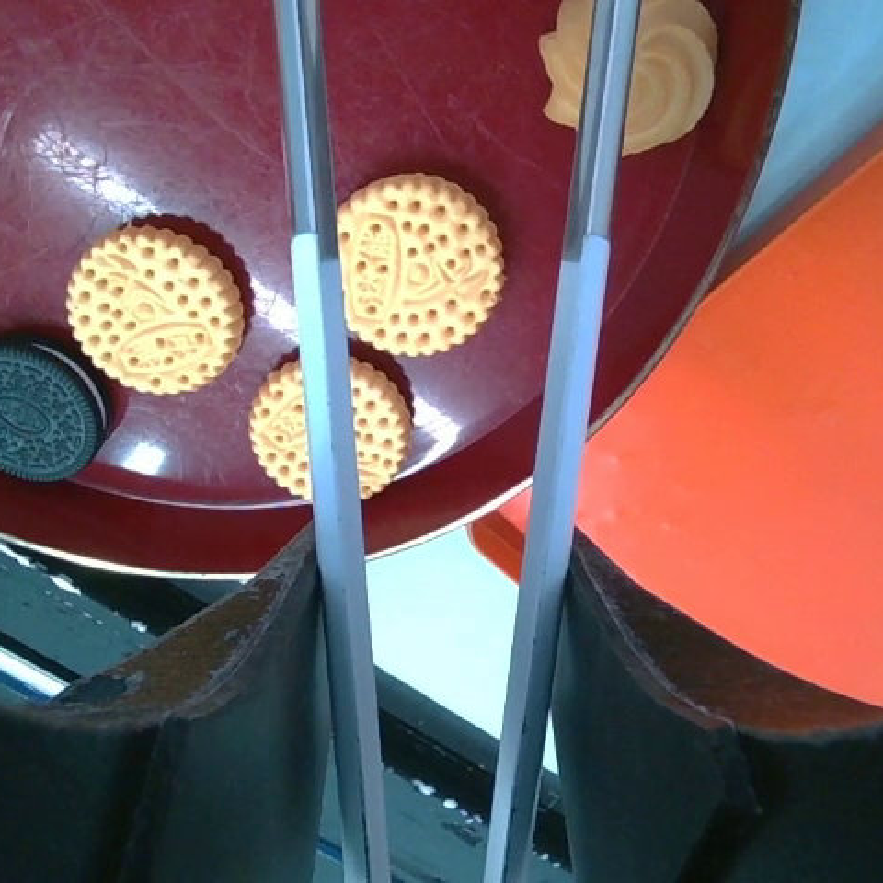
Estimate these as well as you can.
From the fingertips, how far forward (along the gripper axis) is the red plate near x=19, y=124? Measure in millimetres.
approx. 113 mm
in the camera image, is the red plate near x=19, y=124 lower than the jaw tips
no
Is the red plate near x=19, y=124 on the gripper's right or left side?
left
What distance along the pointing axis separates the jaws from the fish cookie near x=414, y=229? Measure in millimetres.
approx. 89 mm
